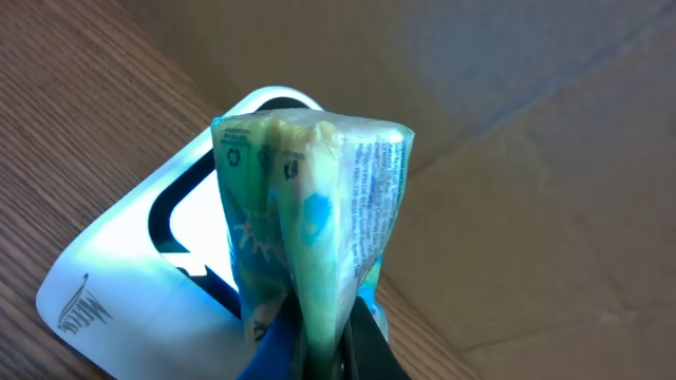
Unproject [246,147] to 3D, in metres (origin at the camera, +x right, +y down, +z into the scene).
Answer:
(-0.020, -0.009, 0.078)

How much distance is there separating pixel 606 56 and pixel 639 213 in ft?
0.28

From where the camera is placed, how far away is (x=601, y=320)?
21.8cm

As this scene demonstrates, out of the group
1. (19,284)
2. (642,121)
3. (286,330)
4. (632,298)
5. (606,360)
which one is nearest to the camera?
(286,330)

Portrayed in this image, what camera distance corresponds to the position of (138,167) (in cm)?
18.7

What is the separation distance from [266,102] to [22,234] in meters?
0.12

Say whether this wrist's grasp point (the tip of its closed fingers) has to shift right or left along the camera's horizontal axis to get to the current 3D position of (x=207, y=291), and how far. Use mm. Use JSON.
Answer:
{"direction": "left", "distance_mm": 42}

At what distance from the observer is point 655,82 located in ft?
0.49

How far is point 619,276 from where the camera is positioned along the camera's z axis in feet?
0.65

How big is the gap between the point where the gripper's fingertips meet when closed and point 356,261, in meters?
0.03

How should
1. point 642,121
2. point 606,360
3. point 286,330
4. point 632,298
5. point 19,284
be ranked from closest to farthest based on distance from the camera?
point 286,330
point 19,284
point 642,121
point 632,298
point 606,360

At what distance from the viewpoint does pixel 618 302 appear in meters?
0.21

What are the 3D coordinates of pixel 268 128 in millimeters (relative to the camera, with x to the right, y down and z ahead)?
(-14, -13, 74)

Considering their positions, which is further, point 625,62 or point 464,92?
point 464,92

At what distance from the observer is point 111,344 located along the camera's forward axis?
118mm

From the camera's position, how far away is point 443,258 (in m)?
0.24

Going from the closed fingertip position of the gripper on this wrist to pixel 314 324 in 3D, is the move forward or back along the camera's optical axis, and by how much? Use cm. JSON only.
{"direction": "back", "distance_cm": 2.0}

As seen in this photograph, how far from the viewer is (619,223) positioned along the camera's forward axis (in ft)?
0.60

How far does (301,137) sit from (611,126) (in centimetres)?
17.1

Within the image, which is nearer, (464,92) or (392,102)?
(464,92)

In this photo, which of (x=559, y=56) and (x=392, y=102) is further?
(x=392, y=102)

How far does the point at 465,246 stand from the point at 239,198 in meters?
0.19

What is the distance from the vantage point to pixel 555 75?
0.16m

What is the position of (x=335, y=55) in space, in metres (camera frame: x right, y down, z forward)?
(0.000, -0.080, 0.206)

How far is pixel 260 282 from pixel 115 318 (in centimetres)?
6.0

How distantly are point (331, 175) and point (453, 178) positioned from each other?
16.4 centimetres

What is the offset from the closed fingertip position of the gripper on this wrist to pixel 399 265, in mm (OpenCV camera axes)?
(50, 25, 171)
